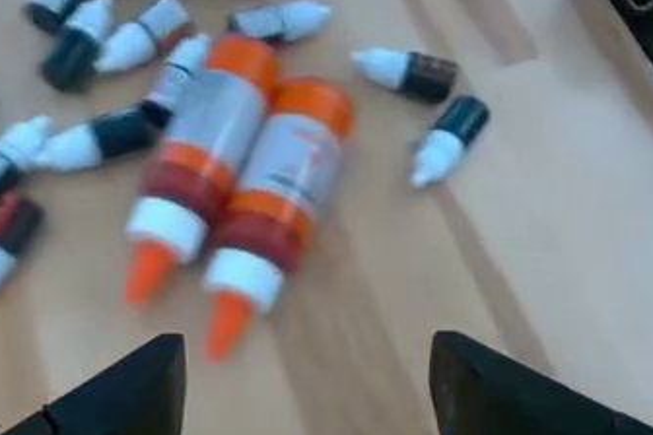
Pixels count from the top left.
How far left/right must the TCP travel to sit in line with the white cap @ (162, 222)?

Left: 4.5 cm.

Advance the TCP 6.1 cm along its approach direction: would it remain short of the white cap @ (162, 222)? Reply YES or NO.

YES.

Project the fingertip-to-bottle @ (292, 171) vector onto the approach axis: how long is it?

14.0 cm.

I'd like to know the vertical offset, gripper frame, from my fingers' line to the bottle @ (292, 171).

Up: 0.3 cm.

